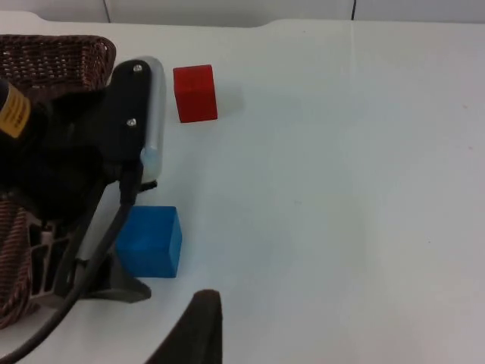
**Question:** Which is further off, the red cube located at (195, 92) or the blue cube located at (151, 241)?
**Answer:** The red cube.

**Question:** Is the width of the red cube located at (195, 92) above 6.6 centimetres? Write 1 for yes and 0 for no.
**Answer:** 0

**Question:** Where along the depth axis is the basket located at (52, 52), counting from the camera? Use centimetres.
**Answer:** 59.8 centimetres.

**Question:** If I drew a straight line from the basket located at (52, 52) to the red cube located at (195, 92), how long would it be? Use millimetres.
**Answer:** 203 millimetres.

